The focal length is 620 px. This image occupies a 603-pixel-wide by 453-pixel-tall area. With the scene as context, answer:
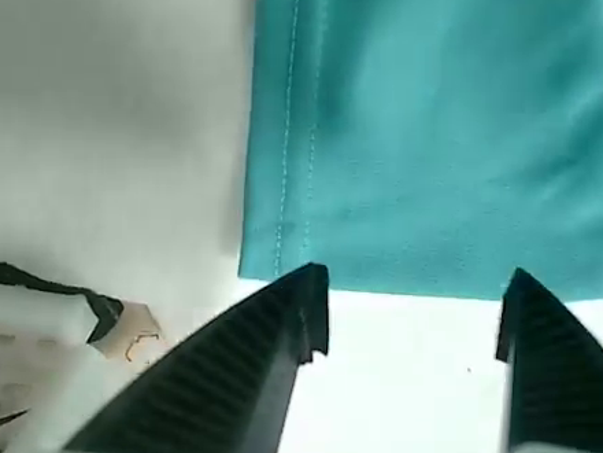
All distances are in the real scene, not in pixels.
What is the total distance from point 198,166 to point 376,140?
4.6cm

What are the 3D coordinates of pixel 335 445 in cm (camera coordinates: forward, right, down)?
(20.0, 1.1, 6.9)

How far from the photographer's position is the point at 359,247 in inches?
6.71

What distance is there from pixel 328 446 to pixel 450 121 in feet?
0.363

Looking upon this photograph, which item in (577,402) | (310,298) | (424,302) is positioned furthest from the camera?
(424,302)

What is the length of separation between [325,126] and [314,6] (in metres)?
0.029

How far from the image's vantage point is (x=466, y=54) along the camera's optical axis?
0.480ft

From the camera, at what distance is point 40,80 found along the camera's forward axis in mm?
153

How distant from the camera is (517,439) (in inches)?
3.23

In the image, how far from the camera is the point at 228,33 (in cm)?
14.7

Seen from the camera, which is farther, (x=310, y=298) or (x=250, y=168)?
(x=250, y=168)

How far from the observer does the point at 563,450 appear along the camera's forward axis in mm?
77

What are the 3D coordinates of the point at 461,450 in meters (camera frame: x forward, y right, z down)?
(0.201, 0.052, 0.073)

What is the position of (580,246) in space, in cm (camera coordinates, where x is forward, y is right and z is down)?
(16.9, 7.8, 0.6)

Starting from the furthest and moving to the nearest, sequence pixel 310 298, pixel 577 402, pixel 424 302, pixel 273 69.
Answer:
pixel 424 302 → pixel 273 69 → pixel 310 298 → pixel 577 402

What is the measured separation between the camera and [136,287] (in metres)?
0.176

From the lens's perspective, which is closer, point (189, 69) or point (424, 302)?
point (189, 69)

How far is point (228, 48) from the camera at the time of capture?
149 millimetres

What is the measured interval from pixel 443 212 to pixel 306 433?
0.276ft

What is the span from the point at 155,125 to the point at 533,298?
9.8 centimetres

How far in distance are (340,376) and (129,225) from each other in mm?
76

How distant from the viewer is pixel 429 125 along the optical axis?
0.506ft

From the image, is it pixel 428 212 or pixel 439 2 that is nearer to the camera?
pixel 439 2
